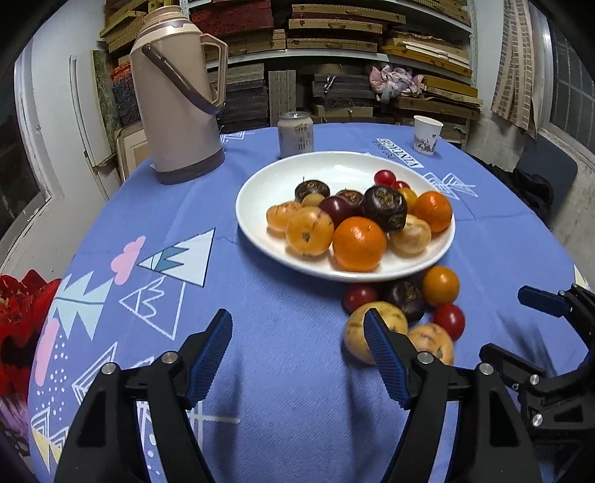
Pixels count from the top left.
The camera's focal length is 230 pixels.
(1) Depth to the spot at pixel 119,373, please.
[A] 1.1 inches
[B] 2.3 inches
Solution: B
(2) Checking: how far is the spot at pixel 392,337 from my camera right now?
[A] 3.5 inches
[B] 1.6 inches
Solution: A
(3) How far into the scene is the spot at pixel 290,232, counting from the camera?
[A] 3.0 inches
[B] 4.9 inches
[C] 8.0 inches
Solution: C
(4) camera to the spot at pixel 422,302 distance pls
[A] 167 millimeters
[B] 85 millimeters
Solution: A
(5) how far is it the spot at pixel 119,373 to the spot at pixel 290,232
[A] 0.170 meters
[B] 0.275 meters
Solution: A
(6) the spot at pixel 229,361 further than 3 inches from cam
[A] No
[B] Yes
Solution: B
